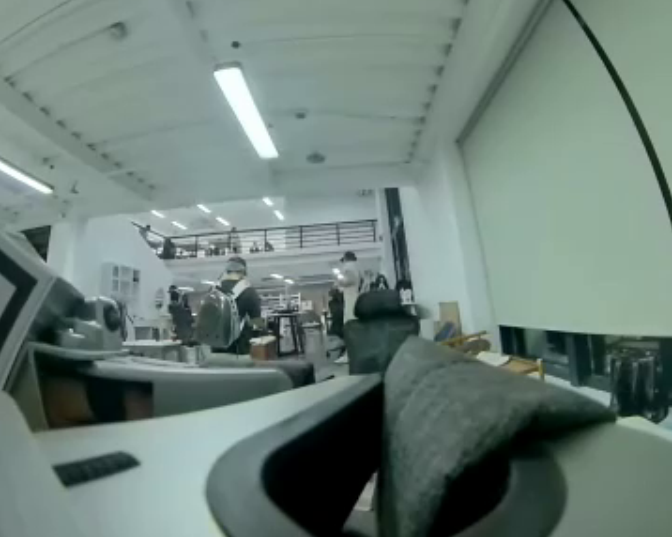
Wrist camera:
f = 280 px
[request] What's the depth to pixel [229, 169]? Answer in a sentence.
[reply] I'd say 11.4 feet.
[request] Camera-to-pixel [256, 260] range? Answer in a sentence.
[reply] It's 16.8 feet away.
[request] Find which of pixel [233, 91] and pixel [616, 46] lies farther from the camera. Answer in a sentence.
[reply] Pixel [233, 91] is further away.
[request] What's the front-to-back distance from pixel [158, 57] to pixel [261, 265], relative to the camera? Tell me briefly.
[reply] Roughly 11.4 feet.
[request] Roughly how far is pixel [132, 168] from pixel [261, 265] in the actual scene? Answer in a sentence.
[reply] They're about 8.5 feet apart.
